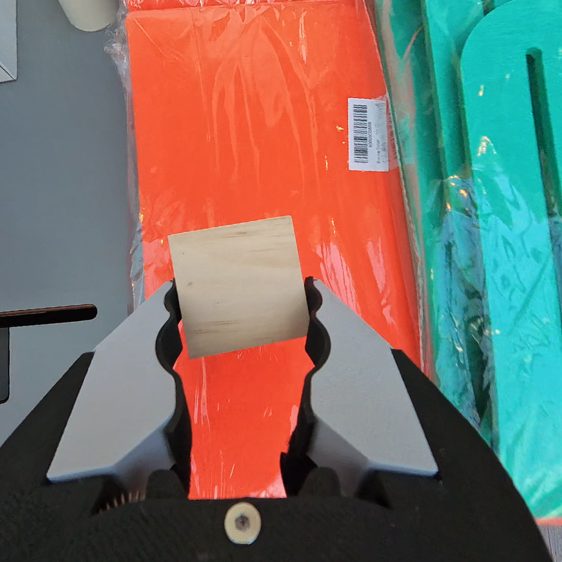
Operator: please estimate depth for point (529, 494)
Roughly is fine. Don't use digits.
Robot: fourteen centimetres
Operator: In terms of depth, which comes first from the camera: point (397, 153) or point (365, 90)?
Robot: point (397, 153)
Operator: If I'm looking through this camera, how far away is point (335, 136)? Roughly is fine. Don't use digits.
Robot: twenty-one centimetres
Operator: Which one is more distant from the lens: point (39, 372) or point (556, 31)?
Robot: point (39, 372)
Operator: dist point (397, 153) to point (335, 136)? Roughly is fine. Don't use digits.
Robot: four centimetres
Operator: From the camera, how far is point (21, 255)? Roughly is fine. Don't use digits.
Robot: thirty-seven centimetres
